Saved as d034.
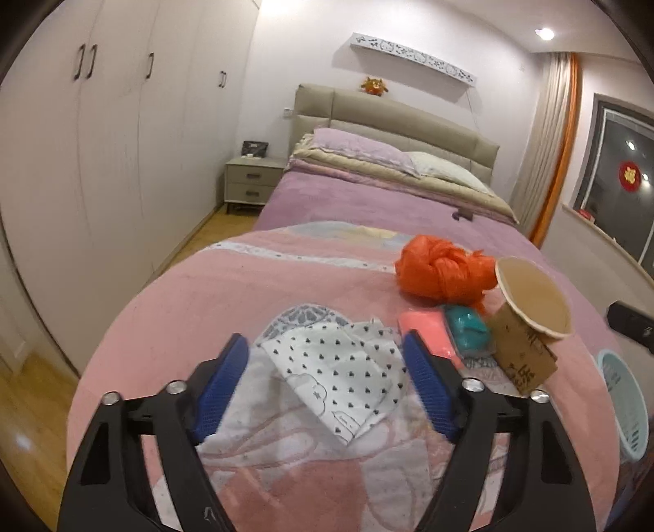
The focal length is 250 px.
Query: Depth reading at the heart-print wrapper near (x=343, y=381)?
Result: 0.149 m
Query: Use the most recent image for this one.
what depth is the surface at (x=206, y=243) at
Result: 1.513 m
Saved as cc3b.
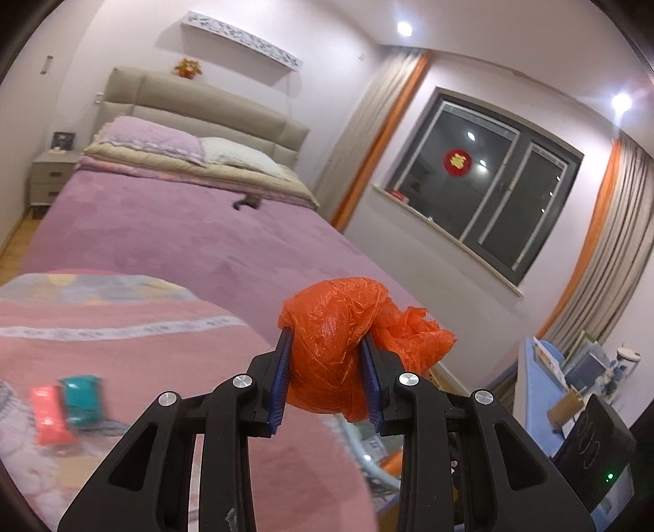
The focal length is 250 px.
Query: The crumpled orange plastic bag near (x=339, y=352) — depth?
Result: 0.103 m
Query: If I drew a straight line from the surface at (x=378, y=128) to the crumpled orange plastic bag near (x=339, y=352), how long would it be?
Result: 2.438 m
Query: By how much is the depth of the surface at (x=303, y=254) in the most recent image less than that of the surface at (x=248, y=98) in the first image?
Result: 0.563 m
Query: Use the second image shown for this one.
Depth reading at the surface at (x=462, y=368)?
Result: 1.649 m
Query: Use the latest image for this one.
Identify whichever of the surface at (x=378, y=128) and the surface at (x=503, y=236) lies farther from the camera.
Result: the surface at (x=378, y=128)
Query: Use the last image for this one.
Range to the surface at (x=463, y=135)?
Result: 1.748 m
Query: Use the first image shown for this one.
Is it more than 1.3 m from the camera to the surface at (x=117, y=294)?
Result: nope
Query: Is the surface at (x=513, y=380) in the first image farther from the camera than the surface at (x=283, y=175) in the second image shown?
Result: nope
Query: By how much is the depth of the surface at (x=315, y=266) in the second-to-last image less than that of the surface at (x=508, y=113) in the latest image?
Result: 1.123 m
